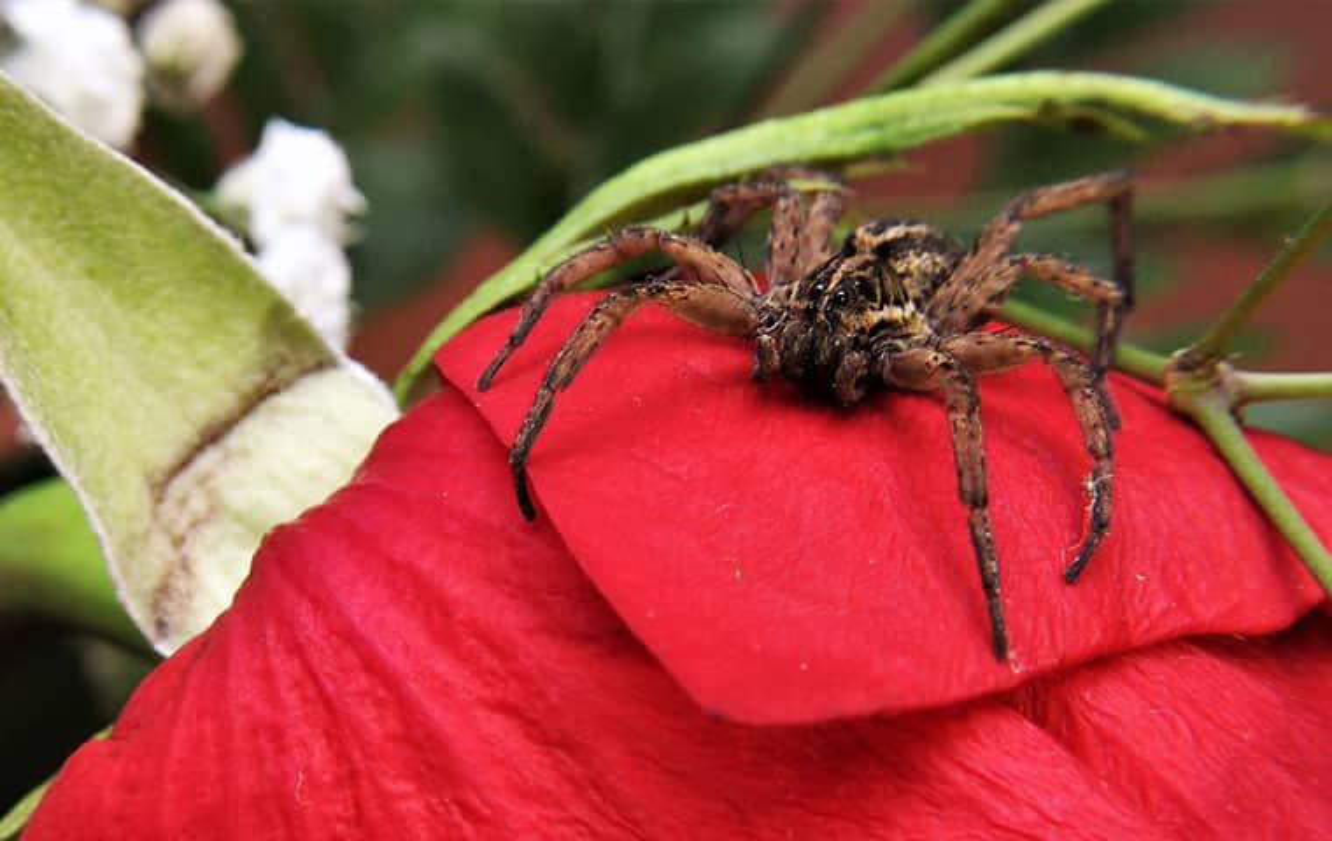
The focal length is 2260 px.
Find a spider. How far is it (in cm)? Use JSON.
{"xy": [868, 319], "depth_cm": 13.7}
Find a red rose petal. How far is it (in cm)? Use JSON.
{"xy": [873, 521], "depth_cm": 11.0}
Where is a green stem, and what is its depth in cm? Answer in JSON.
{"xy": [836, 149], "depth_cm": 13.8}
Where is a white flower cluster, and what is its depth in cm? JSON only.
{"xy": [300, 219], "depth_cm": 16.0}
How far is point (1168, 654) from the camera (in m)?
0.115
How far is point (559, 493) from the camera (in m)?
0.109
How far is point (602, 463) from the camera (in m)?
0.112
